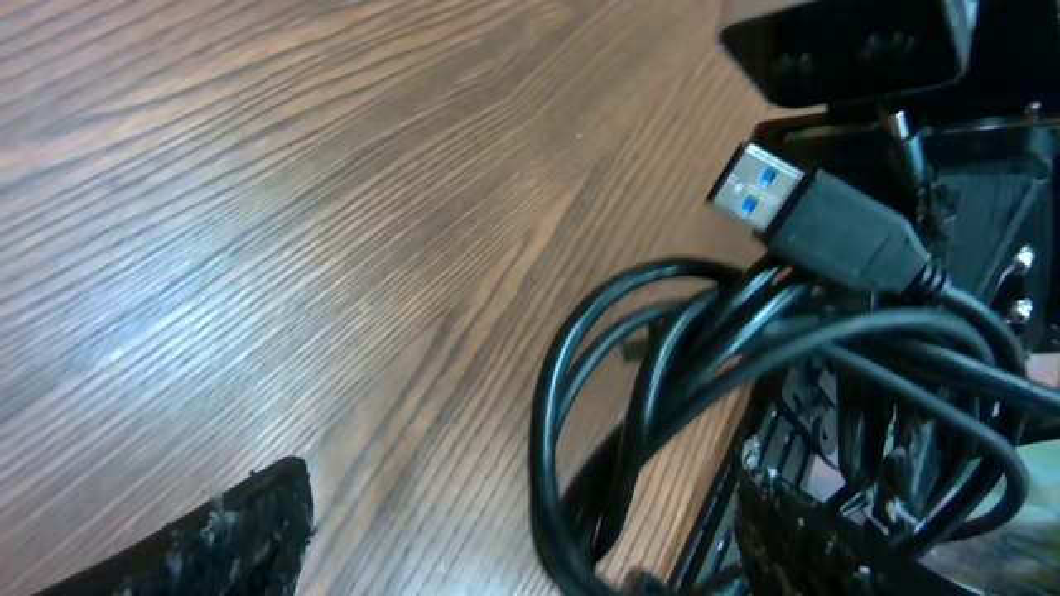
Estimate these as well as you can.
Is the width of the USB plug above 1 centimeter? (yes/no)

yes

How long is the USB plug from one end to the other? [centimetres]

About 5.0 centimeters, I think.

